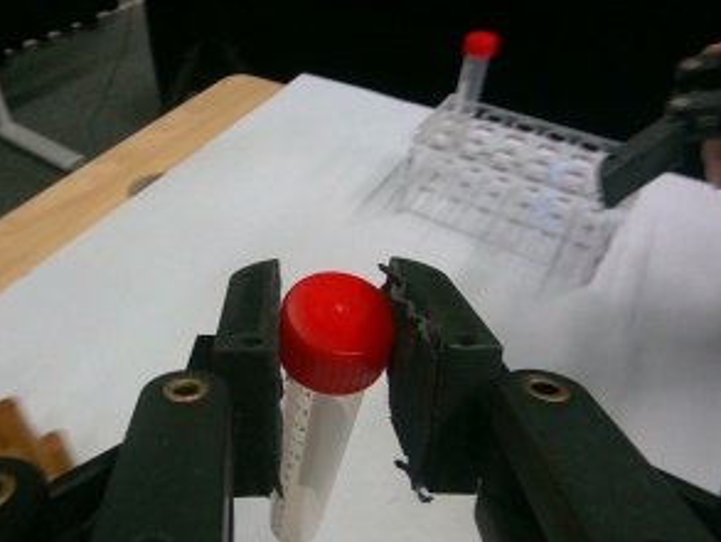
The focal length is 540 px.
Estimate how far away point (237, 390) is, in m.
0.07
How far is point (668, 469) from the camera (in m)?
0.29
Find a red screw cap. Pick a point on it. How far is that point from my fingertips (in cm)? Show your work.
Where the fingertips would meet: at (328, 324), depth ≈ 11.4 cm
Red screw cap: at (335, 319), depth ≈ 8.6 cm
Forward = object depth - fingertip depth = 8.6 - 11.4 = -2.8 cm
Right of the fingertips ≈ -0.1 cm
Down from the fingertips ≈ -0.3 cm
Total distance = √(forward² + right² + down²) = √((-2.8)² + (-0.1)² + (-0.3)²) = 2.8 cm
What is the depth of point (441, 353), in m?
0.07
